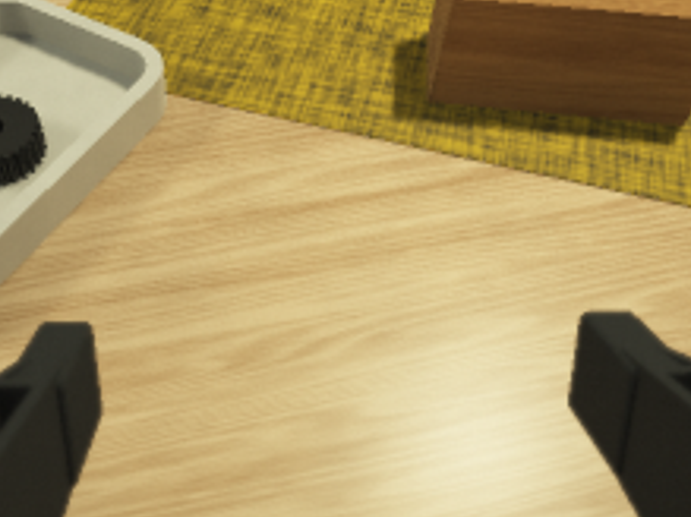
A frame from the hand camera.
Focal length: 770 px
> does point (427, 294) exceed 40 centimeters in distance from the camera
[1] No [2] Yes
[1]
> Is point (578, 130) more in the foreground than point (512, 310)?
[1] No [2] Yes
[1]
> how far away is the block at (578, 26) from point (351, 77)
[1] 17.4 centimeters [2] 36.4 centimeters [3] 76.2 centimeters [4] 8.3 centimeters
[4]
